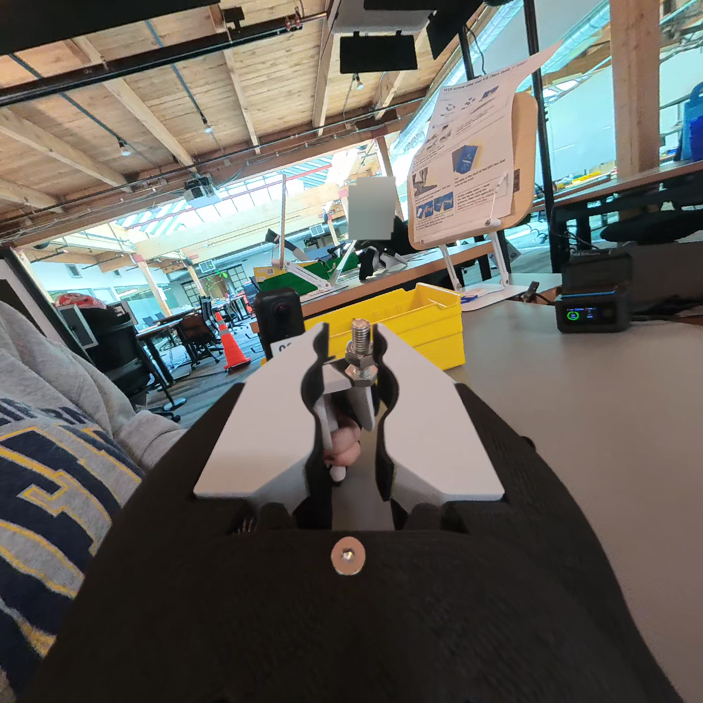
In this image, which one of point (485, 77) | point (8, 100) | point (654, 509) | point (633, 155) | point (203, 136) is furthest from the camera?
point (203, 136)

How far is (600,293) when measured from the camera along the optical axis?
1.228 feet

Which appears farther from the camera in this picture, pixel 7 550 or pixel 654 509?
pixel 654 509

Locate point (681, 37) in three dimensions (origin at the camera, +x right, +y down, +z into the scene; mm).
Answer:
(3483, -3313, 3108)

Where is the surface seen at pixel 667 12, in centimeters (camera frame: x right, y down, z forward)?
(340.3, -364.4, 317.5)

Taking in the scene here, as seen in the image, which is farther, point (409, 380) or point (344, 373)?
point (344, 373)

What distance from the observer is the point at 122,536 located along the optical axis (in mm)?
57

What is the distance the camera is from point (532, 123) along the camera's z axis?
535 millimetres

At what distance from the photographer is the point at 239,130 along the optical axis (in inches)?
195.72

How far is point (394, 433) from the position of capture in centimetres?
7.8

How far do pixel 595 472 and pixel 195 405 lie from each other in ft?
10.56

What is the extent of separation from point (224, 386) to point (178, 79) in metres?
3.69

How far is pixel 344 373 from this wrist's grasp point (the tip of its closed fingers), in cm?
3.0

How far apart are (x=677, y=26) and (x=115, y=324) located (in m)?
6.25

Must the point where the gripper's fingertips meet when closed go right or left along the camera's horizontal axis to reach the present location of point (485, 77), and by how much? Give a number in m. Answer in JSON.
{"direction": "right", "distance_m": 0.330}

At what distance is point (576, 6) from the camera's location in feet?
10.33

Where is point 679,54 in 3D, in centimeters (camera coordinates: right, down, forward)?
(350.9, -318.0, 315.3)

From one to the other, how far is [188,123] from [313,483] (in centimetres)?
596.6

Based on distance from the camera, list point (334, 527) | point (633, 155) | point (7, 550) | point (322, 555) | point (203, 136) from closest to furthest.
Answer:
1. point (322, 555)
2. point (7, 550)
3. point (334, 527)
4. point (633, 155)
5. point (203, 136)

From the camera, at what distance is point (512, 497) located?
63 millimetres

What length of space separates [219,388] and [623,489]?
3398mm

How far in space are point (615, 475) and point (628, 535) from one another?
4.6cm

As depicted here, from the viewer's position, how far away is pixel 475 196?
644 mm

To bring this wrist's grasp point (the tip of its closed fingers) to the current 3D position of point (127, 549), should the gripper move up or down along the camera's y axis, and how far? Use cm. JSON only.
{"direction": "down", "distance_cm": 5.0}

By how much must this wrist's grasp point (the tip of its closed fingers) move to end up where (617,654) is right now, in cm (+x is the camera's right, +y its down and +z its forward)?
(3.9, 5.7, -11.1)

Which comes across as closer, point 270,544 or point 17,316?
point 270,544

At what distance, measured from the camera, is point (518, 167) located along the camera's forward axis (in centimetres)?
56.3
